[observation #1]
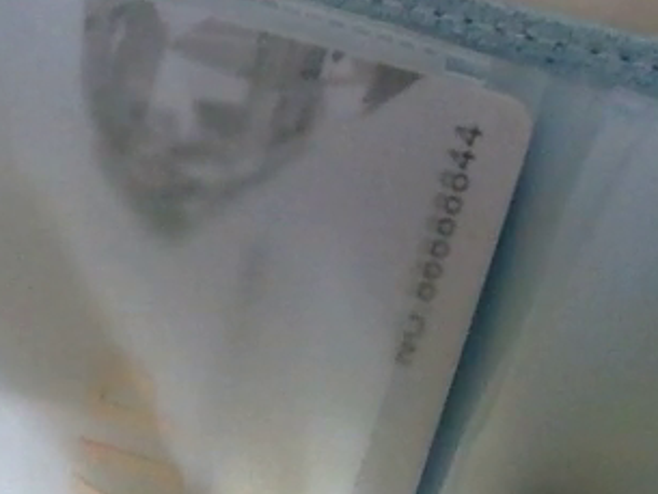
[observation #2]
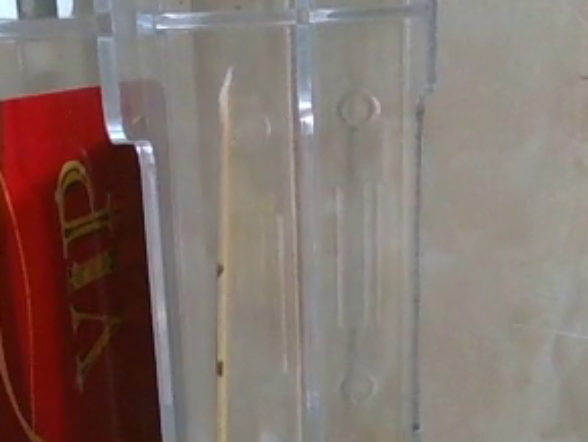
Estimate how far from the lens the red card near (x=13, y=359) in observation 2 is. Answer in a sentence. Judging by eye, the red card near (x=13, y=359) in observation 2 is 0.089 meters from the camera.
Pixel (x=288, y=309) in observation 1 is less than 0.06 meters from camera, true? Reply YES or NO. NO.
